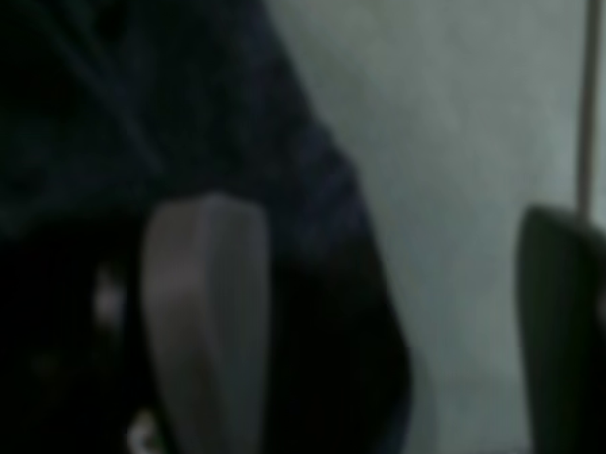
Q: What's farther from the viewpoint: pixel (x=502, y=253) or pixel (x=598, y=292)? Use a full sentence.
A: Of pixel (x=502, y=253) and pixel (x=598, y=292), the one farther from the camera is pixel (x=502, y=253).
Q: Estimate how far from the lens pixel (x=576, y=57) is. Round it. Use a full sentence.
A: The depth of pixel (x=576, y=57) is 15 centimeters.
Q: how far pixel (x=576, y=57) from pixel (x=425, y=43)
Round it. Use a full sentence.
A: Pixel (x=576, y=57) and pixel (x=425, y=43) sit about 3 centimeters from each other.
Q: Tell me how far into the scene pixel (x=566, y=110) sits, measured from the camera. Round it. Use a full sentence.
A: Pixel (x=566, y=110) lies at roughly 15 centimeters from the camera.
